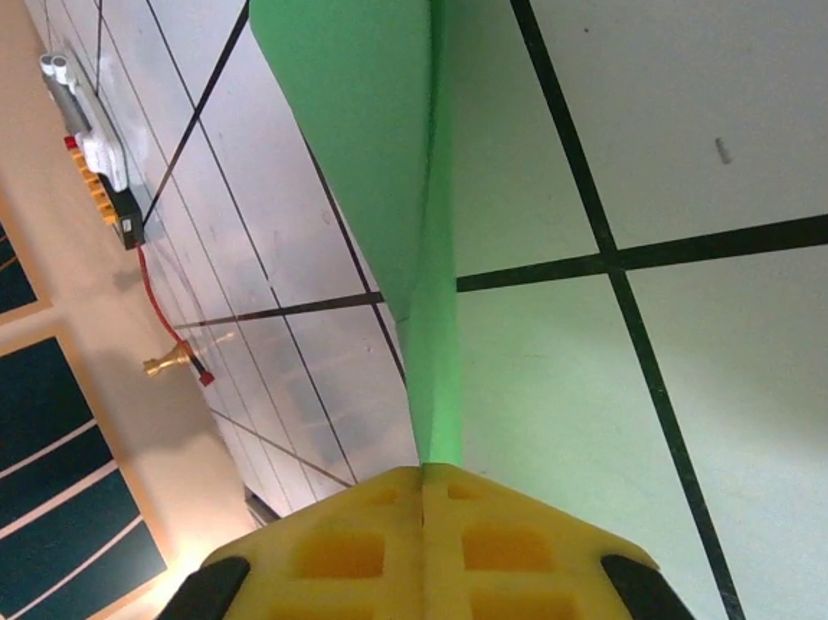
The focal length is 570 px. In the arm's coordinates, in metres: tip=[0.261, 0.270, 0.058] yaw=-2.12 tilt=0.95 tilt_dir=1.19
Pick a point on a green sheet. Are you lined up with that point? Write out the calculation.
Green sheet: pixel (346, 10)
Going straight down, the gripper lands at: (603, 377)
Offset right in the picture ≈ -0.082 m
Offset up in the picture ≈ 0.060 m
Picture right, in the arm's axes = (cos(yaw), sin(yaw)) = (cos(-2.12), sin(-2.12)) = (-0.522, -0.853)
Picture up, in the arm's axes = (-sin(yaw), cos(yaw)) = (0.853, -0.522)
Move = offset right × picture right + offset up × picture up = -0.082 × (-0.522, -0.853) + 0.060 × (0.853, -0.522) = (0.094, 0.039) m
Target = tip + move = (0.261, 0.270) + (0.094, 0.039) = (0.355, 0.309) m
Distance to move = √(0.094² + 0.039²) = 0.102 m
Lined up (within 0.02 m)? 0.102 ≥ 0.02, so no
